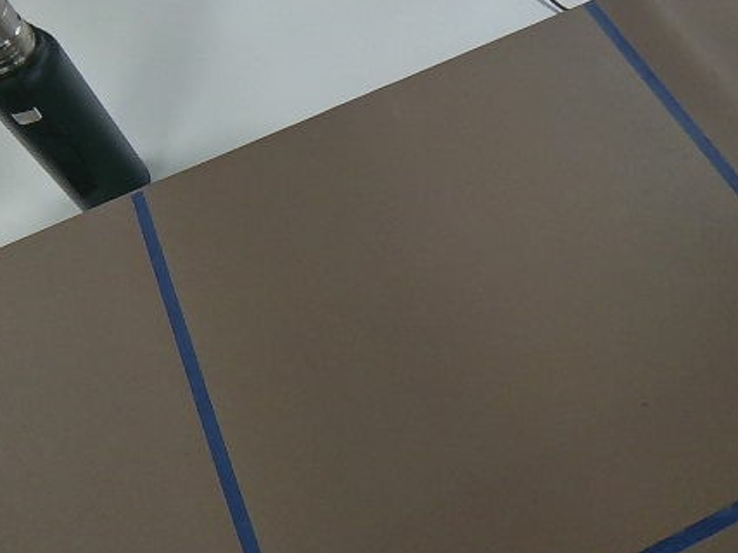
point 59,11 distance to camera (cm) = 91.2
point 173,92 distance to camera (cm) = 83.0
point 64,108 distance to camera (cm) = 64.0
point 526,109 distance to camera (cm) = 61.7
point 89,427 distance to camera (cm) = 55.4
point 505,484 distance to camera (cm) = 48.9
